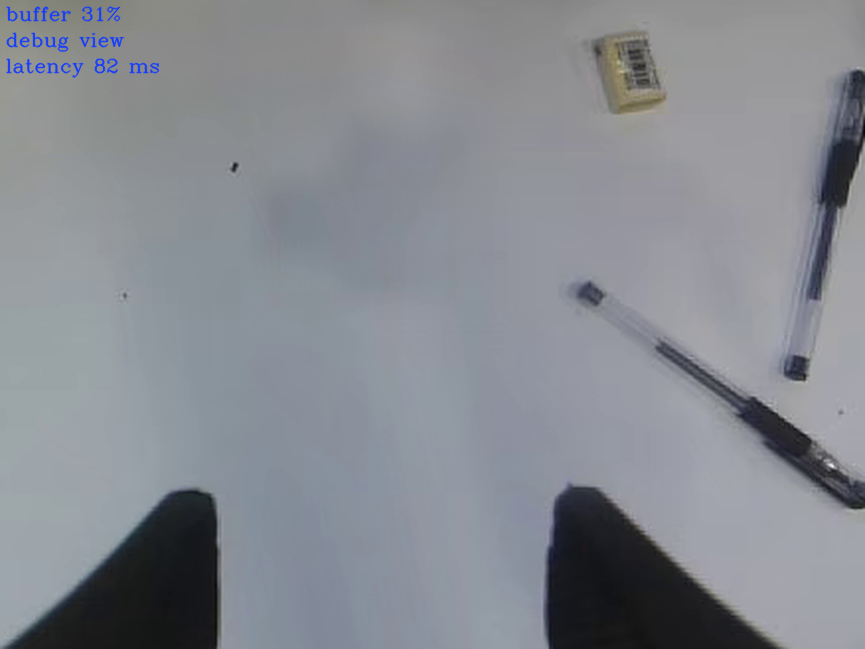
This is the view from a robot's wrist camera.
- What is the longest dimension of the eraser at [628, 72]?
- roughly 1.4 inches
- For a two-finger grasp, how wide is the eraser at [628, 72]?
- roughly 0.9 inches
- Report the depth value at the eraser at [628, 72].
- roughly 16.4 inches
